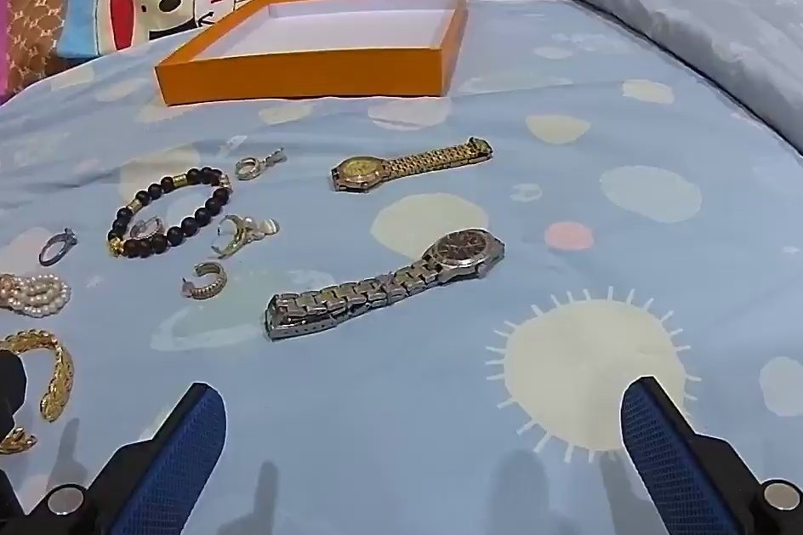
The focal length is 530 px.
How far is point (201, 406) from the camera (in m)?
0.100
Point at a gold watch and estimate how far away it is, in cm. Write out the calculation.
Location: (362, 172)
Endpoints: (332, 178), (491, 153)
Span in pixels = √((491 − 332)² + (178 − 153)²) = 161 px
True span ≈ 8.0 cm
Depth = focal length × true span ÷ span in pixels = 530 × 8.0 ÷ 161 = 26.3 cm
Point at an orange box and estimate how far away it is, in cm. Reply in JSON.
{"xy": [353, 26], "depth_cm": 44.4}
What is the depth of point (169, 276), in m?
0.209
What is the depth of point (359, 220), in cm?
22.7
